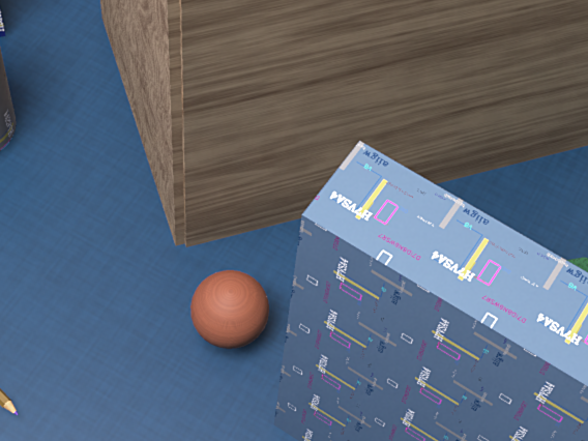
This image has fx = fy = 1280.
Q: Depth of the ball at [230, 309] from the viewer?
A: approximately 0.896 meters
Q: Under 0.9 meters from the camera, the box at [454, 333]? Reply YES or NO.
A: YES
Q: What's the spatial distance between the ball at [230, 309] and the box at [454, 333]?
A: approximately 0.271 meters
Q: What's the distance to the spot at pixel [343, 123] from the camera position?
A: approximately 0.901 meters
Q: Please tell me the depth of the spot at pixel [501, 335] as seen from the camera.
A: approximately 0.631 meters
Q: which is nearer, the spot at pixel [434, 117] or the spot at pixel [427, 314]
A: the spot at pixel [427, 314]
Q: Can you tell how far the spot at pixel [301, 194] is from the camera?
A: approximately 0.968 meters
Q: Report the depth value at the spot at pixel [194, 353].
A: approximately 0.936 meters
